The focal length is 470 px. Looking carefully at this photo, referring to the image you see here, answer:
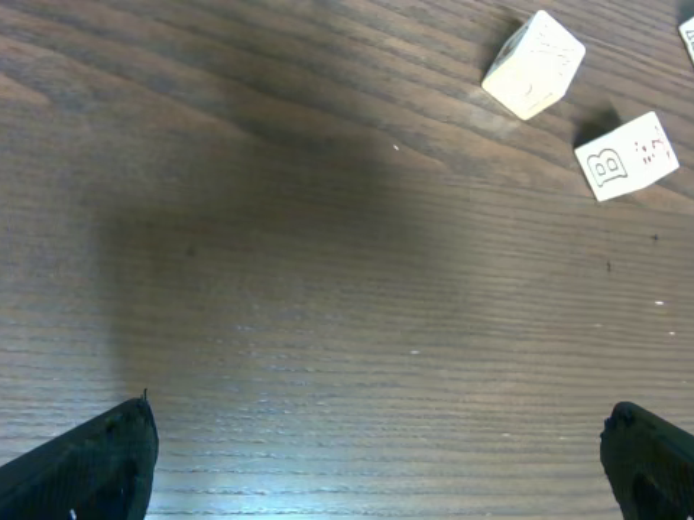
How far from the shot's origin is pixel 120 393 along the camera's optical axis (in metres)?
0.17

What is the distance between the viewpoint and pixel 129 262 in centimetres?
17.7

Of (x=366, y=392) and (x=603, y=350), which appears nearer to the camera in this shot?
(x=366, y=392)

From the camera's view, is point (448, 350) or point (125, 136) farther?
point (448, 350)

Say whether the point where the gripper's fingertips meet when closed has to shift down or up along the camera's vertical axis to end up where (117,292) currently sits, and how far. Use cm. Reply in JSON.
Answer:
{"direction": "up", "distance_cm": 2.2}

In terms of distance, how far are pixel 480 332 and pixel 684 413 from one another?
0.13 m

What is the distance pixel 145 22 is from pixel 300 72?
0.06m

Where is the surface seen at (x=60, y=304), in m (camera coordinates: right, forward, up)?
(-0.099, 0.169, -0.015)

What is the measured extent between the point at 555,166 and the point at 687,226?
3.68 inches

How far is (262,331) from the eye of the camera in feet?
0.61

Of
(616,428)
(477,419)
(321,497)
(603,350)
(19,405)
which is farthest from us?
(603,350)

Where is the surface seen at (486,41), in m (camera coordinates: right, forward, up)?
(0.071, 0.232, 0.111)

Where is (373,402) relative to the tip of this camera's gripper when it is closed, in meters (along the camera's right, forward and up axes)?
(0.005, 0.098, -0.025)

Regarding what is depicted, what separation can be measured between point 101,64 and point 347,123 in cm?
9.7

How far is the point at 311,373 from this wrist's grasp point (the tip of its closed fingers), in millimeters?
96

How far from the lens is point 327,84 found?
206 mm

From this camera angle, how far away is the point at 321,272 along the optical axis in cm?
19.5

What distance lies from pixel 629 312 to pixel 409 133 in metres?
0.15

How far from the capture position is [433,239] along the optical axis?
0.688 ft

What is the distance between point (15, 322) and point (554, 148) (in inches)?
9.54

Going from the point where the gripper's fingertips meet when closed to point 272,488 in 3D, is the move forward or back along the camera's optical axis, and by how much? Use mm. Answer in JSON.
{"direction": "forward", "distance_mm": 84}

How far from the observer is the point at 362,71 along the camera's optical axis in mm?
211

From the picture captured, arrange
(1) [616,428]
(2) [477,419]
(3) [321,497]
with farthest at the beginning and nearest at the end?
(2) [477,419] → (3) [321,497] → (1) [616,428]

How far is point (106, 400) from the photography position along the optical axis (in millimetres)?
169

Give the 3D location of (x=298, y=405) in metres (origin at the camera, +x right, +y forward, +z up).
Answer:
(-0.018, 0.186, -0.057)

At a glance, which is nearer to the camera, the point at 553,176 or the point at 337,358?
the point at 337,358

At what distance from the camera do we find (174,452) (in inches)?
6.79
